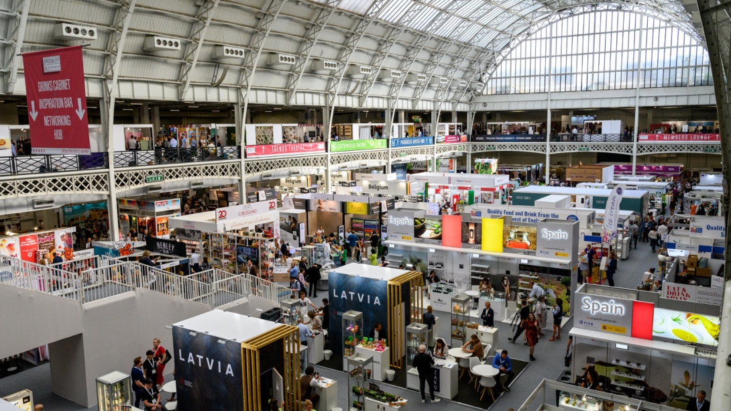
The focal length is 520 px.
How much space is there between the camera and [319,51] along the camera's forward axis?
90.8 feet

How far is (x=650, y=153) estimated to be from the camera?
1634 inches

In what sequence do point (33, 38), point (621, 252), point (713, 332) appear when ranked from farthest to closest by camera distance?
point (621, 252)
point (33, 38)
point (713, 332)

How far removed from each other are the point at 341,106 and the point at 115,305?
23767mm

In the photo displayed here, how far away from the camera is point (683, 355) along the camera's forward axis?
9.41 m

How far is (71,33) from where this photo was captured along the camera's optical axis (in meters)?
16.9

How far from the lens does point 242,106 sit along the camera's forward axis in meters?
25.9

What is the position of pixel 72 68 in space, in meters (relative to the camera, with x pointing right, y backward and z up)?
(-5.49, -9.71, 2.57)

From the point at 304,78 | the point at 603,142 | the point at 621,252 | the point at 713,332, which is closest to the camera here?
the point at 713,332

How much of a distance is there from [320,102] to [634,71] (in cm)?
2611

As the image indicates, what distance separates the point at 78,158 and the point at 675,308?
19315 mm

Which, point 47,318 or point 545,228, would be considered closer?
point 47,318

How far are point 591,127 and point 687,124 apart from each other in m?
6.99

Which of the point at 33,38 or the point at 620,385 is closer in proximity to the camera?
the point at 620,385

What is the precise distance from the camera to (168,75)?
22109 millimetres

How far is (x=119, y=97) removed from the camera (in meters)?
20.5

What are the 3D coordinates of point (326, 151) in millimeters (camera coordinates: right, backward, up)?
(-2313, -31141, 3218)

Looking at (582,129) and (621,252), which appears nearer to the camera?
(621,252)

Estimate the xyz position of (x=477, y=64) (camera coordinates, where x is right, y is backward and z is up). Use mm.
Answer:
(9438, -43625, 11832)

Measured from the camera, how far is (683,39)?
3859cm

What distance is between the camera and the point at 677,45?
38.8 m

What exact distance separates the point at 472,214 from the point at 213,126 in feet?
44.9

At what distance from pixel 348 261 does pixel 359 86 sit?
578 inches
